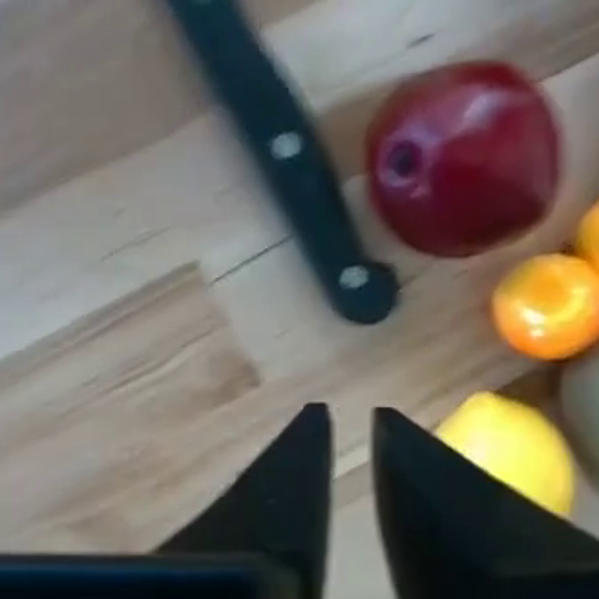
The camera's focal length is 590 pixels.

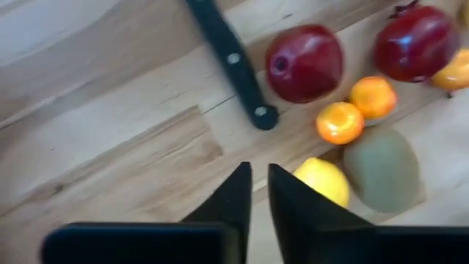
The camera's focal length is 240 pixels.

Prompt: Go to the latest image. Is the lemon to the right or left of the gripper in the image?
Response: right

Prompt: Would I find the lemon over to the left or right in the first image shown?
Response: right

